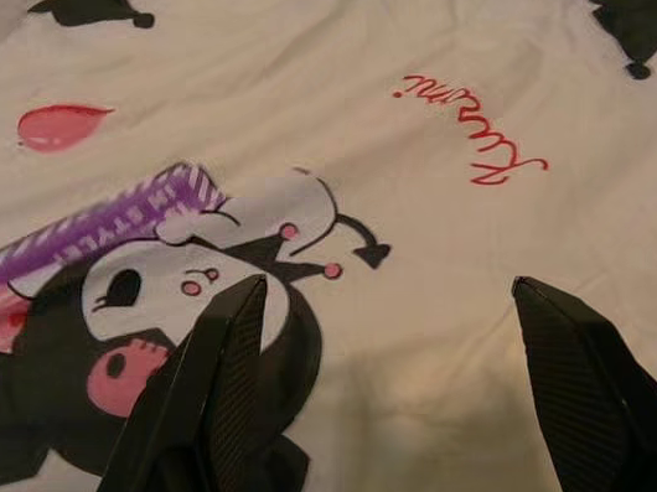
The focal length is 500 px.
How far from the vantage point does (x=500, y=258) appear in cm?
27.8

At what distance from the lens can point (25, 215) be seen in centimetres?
31.6

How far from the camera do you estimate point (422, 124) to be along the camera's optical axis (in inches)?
13.36

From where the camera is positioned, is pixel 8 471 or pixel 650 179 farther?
pixel 650 179

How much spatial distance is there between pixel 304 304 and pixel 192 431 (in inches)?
7.78

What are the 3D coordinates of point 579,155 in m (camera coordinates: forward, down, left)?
(0.308, -0.057, -0.157)

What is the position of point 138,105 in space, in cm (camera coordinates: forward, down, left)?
(36.9, -10.3, 13.9)

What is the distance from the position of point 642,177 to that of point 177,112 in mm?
311

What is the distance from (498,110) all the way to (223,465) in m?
0.317

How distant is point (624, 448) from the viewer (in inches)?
2.71

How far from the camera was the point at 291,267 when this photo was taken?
0.280 m

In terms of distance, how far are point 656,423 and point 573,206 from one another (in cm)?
24.7

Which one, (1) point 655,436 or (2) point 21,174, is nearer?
(1) point 655,436

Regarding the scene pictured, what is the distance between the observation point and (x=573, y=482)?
83 mm

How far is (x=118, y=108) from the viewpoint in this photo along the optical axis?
1.208 ft

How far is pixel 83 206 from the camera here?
1.027ft

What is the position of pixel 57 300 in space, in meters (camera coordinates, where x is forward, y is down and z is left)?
(0.262, 0.028, 0.138)

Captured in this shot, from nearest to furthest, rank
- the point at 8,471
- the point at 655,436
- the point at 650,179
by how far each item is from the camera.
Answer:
1. the point at 655,436
2. the point at 8,471
3. the point at 650,179

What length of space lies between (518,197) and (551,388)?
0.736 ft

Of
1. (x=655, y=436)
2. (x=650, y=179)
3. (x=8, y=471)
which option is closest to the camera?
(x=655, y=436)

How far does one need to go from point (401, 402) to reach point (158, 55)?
333 millimetres

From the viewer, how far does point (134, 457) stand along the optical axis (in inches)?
2.62

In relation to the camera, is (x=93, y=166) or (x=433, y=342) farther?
(x=93, y=166)
